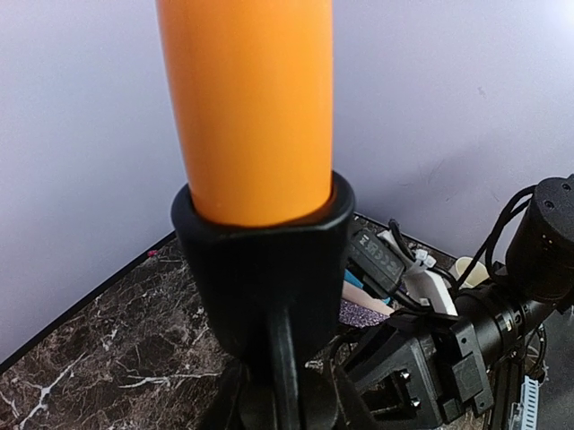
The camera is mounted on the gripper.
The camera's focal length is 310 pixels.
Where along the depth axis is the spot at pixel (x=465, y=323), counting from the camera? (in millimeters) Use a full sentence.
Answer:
The spot at pixel (x=465, y=323) is at a depth of 137 mm.
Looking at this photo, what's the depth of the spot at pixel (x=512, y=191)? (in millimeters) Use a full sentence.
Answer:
The distance between the lens and the spot at pixel (x=512, y=191) is 591 mm.
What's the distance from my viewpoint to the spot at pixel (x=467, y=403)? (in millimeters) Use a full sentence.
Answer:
Looking through the camera, the spot at pixel (x=467, y=403) is about 130 mm away.
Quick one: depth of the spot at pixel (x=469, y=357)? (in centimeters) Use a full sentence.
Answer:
The range from the camera to the spot at pixel (x=469, y=357) is 13 cm.
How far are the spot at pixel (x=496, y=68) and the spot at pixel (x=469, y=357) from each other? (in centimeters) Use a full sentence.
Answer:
The Euclidean distance from the spot at pixel (x=496, y=68) to the spot at pixel (x=469, y=357) measures 64 cm.
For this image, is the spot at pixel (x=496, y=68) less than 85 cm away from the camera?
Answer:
Yes
